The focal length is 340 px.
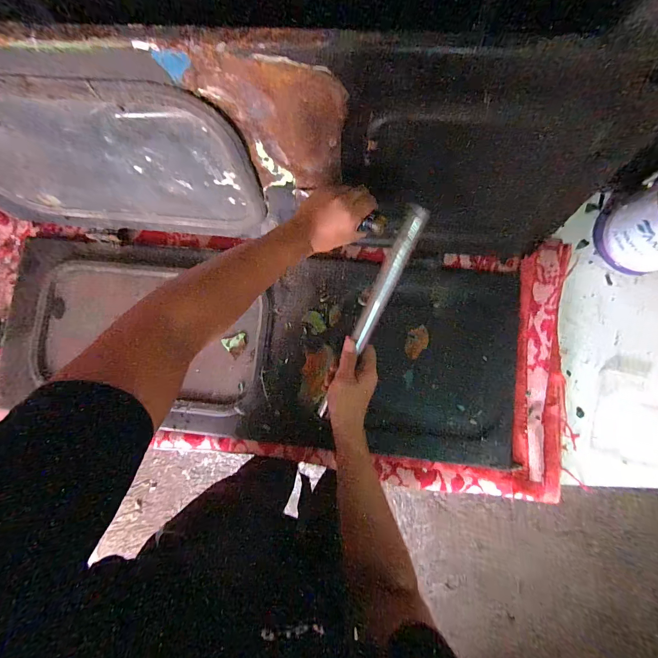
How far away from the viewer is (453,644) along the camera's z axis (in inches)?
47.22

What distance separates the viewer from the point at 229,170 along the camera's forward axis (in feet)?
1.55

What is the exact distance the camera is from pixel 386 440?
638mm

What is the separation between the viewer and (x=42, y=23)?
30.9 cm

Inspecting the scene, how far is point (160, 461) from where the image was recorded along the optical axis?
132.0 cm

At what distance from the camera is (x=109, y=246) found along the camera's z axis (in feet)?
2.24

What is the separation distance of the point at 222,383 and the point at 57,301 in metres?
0.37

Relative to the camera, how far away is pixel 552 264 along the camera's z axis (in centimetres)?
58.7

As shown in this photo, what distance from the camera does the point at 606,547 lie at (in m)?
1.19

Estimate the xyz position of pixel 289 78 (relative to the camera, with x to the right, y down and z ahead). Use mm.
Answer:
(-39, -253, 335)

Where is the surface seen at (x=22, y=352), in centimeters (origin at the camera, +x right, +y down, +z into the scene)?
(-60.9, 4.6, 68.4)

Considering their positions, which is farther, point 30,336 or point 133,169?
point 30,336

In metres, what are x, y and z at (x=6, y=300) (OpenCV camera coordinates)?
(-0.661, -0.060, 0.703)

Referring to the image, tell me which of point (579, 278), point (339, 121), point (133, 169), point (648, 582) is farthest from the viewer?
point (648, 582)

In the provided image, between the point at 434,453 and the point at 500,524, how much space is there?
858 millimetres

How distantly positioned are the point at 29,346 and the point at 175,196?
0.46 meters

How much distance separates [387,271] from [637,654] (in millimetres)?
1707

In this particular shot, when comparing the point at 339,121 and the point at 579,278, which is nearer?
the point at 339,121

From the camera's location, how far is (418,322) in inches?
24.94

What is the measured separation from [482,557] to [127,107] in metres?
1.56

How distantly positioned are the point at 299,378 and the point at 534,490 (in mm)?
463

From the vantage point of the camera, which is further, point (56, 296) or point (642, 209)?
point (56, 296)

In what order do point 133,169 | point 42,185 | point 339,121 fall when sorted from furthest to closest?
point 42,185 → point 133,169 → point 339,121
